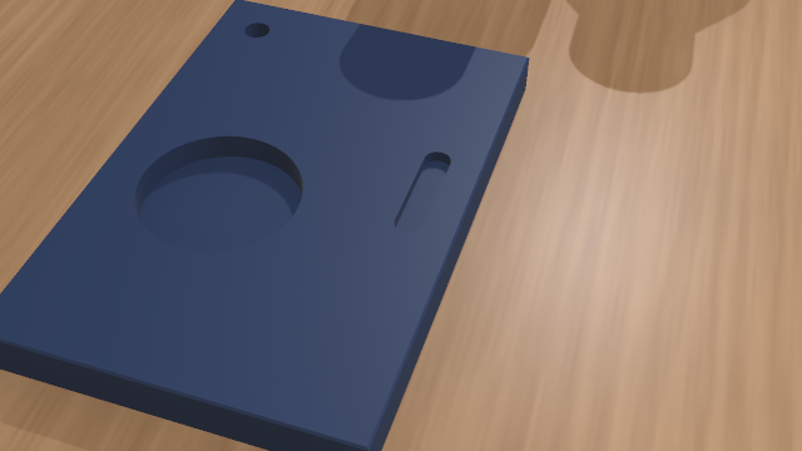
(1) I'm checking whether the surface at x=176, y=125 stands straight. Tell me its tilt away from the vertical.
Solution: ~90 deg.
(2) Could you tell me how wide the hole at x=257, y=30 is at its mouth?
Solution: ~7 mm.
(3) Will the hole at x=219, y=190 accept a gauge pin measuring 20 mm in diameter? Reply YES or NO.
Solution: YES.
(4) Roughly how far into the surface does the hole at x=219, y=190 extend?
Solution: ~7 mm.
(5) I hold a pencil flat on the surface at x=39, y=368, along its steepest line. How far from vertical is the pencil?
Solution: ~0 deg.
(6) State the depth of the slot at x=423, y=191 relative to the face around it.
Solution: ~3 mm.
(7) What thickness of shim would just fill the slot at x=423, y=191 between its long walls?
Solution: ~7 mm.
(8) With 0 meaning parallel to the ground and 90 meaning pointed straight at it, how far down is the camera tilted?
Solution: ~46 deg.
